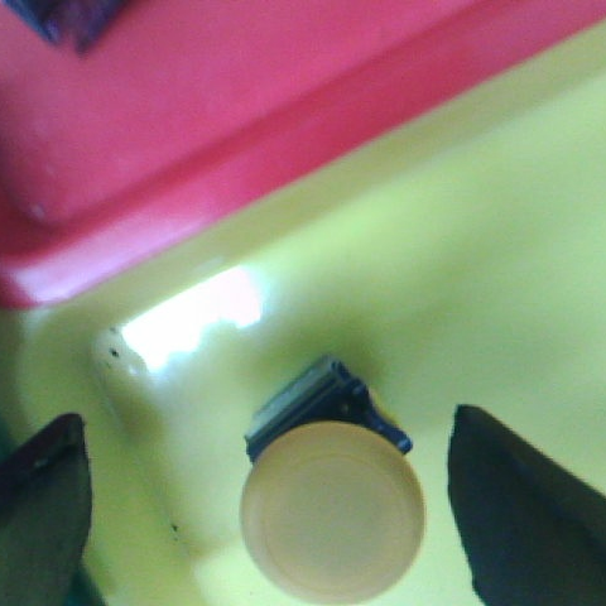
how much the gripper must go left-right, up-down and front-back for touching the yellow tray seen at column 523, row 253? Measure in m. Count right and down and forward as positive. (+0.077, -0.012, +0.092)
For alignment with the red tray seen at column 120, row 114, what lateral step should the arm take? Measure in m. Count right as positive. -0.051
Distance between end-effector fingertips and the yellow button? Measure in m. 0.022
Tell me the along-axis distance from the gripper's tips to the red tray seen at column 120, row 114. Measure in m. 0.109
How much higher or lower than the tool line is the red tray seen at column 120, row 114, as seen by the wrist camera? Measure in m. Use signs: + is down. -0.053
